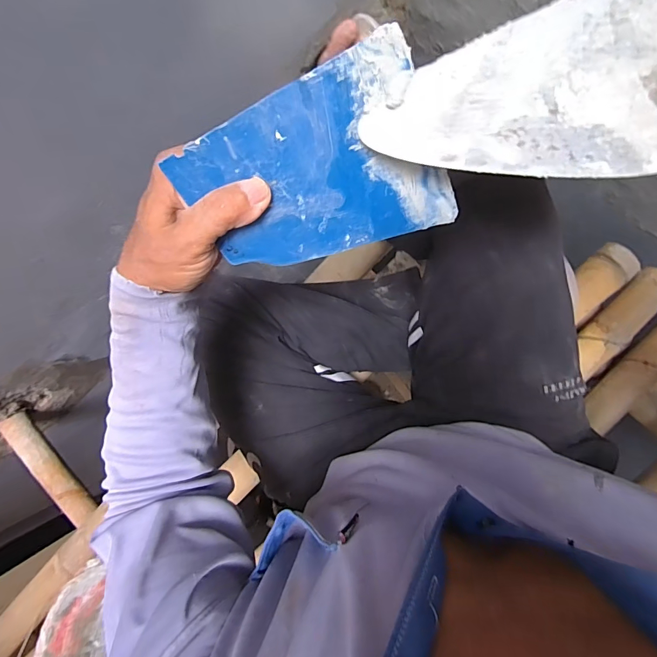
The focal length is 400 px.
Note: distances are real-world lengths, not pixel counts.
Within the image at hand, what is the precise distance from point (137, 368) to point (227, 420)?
266mm

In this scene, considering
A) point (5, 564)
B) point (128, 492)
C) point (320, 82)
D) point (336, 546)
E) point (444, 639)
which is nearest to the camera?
point (444, 639)

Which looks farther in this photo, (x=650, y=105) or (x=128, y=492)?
(x=128, y=492)

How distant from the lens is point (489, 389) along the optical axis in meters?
0.414

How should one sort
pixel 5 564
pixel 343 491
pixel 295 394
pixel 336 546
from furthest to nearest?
pixel 5 564 → pixel 295 394 → pixel 343 491 → pixel 336 546

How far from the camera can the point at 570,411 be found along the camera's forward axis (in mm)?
424

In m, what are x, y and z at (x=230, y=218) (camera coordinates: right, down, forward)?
(-0.056, -0.063, 0.232)

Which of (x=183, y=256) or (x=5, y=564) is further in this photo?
(x=5, y=564)

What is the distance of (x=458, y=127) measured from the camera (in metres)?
0.214

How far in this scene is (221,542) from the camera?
0.298 meters

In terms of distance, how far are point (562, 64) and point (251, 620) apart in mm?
338

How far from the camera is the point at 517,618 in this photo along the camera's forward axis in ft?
0.631

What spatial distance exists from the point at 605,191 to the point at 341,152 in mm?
725

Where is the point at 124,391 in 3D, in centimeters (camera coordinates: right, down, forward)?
(-15.1, 4.7, 30.1)

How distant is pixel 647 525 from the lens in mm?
226

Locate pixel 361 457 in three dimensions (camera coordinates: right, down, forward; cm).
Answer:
(3.4, 13.4, 42.1)

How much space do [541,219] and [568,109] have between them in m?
0.177

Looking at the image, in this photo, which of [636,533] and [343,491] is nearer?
[636,533]

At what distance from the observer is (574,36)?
0.660 feet

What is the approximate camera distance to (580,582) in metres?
0.204

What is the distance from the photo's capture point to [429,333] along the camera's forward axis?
0.482 meters

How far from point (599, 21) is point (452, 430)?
320 millimetres

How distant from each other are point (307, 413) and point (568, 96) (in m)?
0.410
